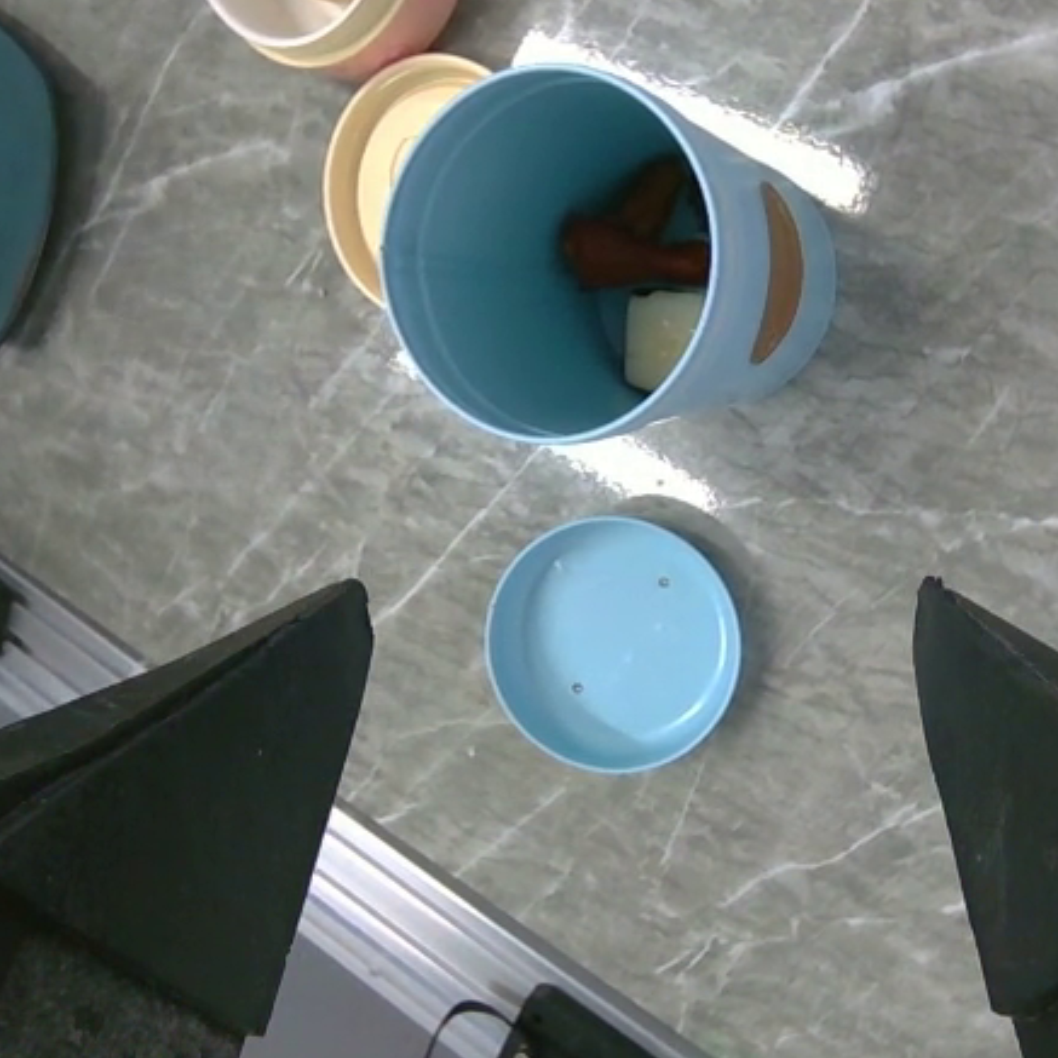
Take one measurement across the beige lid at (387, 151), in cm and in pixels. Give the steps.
Physical span ≈ 10.2 cm
Edge pixels: (339, 256), (433, 54)
Apparent span = sqrt((433 - 339)^2 + (256 - 54)^2) = 223 px
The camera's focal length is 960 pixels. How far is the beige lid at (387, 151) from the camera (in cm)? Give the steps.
Depth = focal length * physical span / apparent span = 960 * 10.2 / 223 = 43.9 cm
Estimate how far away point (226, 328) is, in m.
0.51
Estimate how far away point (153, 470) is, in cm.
54.0
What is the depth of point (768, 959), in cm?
44.9
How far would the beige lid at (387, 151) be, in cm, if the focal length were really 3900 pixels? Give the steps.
Depth = focal length * physical span / apparent span = 3900 * 10.2 / 223 = 178.4 cm
